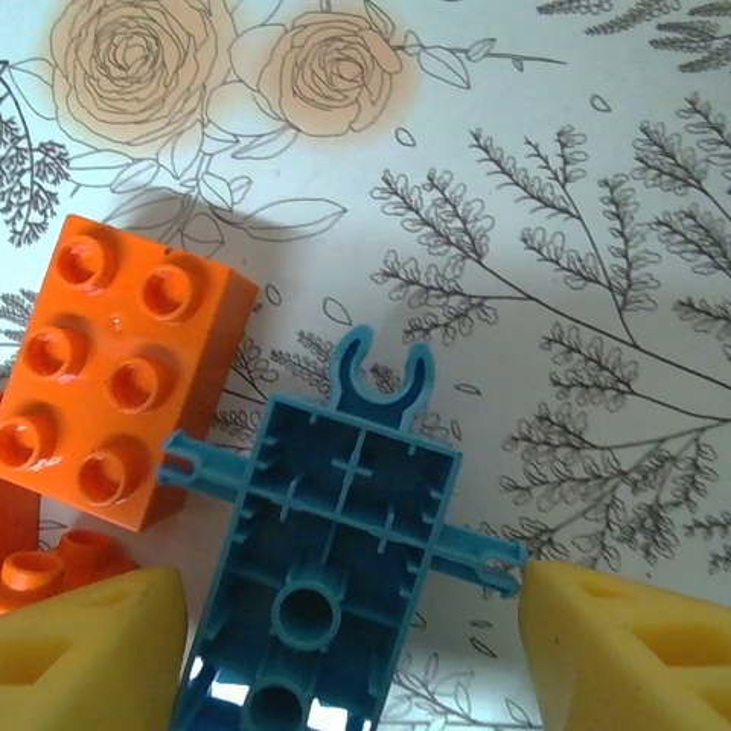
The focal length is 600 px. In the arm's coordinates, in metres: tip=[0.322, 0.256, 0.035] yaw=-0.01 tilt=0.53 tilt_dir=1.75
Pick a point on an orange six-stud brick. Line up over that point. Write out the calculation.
Orange six-stud brick: at (113, 373)
Going straight down, the gripper lands at: (353, 591)
Offset right in the image ≈ -0.038 m
Offset up in the image ≈ 0.035 m
Image right, in the arm's axes = (cos(yaw), sin(yaw)) = (cos(-0.01), sin(-0.01)) = (1.000, -0.010)
Image up, in the arm's axes = (-sin(yaw), cos(yaw)) = (0.010, 1.000)
Move = offset right × image right + offset up × image up = -0.038 × (1.000, -0.010) + 0.035 × (0.010, 1.000) = (-0.038, 0.035) m
New position = tip + move = (0.322, 0.256) + (-0.038, 0.035) = (0.284, 0.291) m
Distance to move = √((-0.038)² + 0.035²) = 0.052 m
Lined up already (within 0.02 m)? 0.052 ≥ 0.02, so no
